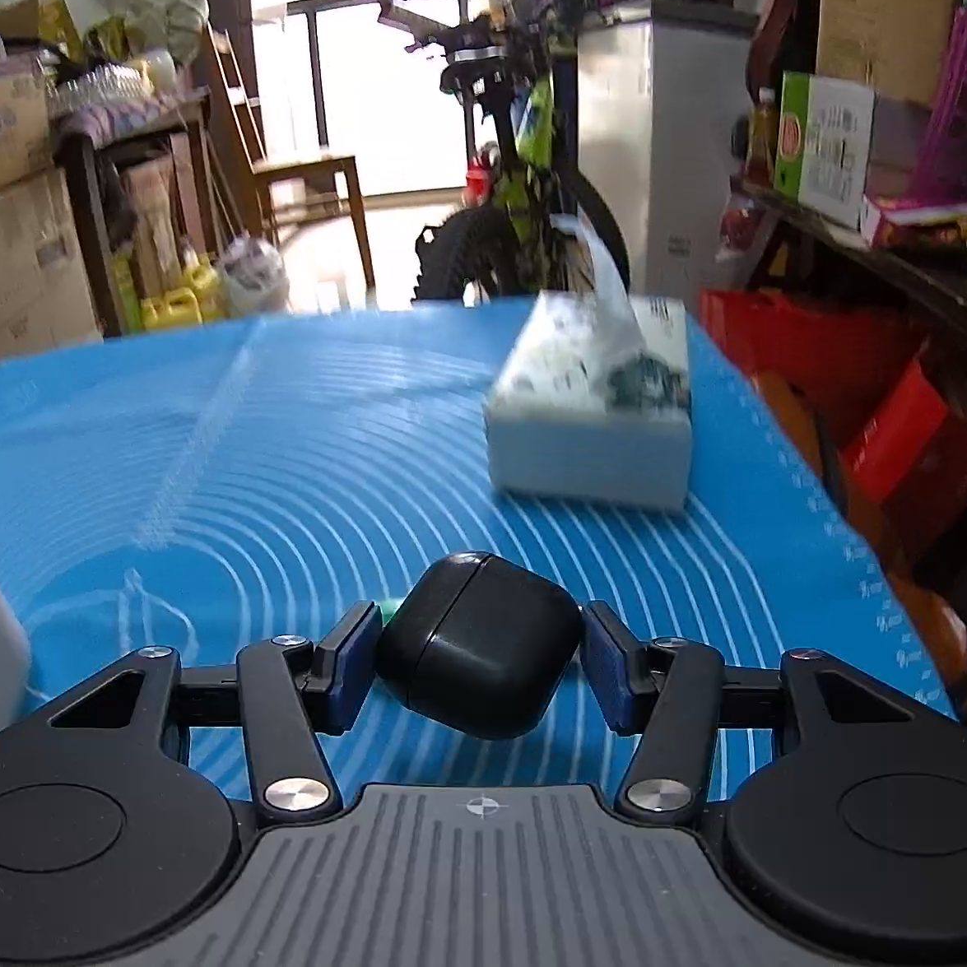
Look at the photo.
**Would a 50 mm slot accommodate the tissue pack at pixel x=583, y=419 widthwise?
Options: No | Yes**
No

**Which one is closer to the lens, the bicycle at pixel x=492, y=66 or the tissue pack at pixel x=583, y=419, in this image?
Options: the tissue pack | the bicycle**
the tissue pack

